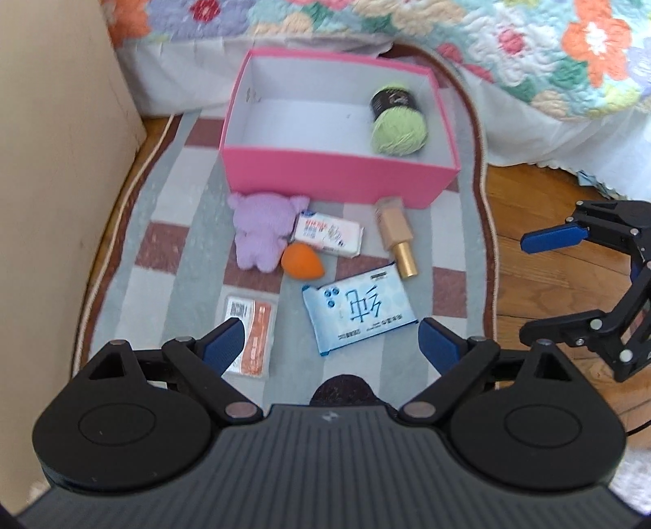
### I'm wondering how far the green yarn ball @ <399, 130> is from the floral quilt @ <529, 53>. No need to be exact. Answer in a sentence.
Measured in 3D, the distance from the floral quilt @ <529, 53> to the green yarn ball @ <399, 130> is 24 centimeters.

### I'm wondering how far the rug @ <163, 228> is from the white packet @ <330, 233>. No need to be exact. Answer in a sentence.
Measured in 3D, the distance from the white packet @ <330, 233> to the rug @ <163, 228> is 22 centimeters.

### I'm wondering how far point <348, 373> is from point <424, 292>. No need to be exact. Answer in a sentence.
Measured in 3D, the distance from point <424, 292> to point <348, 373> is 14 centimeters.

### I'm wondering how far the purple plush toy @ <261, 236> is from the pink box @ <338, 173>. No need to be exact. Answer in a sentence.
Measured in 3D, the distance from the pink box @ <338, 173> to the purple plush toy @ <261, 236> is 12 centimeters.

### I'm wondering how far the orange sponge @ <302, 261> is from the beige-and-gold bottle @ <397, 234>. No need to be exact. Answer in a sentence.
Measured in 3D, the distance from the beige-and-gold bottle @ <397, 234> to the orange sponge @ <302, 261> is 12 centimeters.

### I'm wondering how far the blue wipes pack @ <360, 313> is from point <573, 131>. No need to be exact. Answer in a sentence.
Measured in 3D, the distance from point <573, 131> to the blue wipes pack @ <360, 313> is 49 centimeters.

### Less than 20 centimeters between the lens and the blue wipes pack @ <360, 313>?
No.

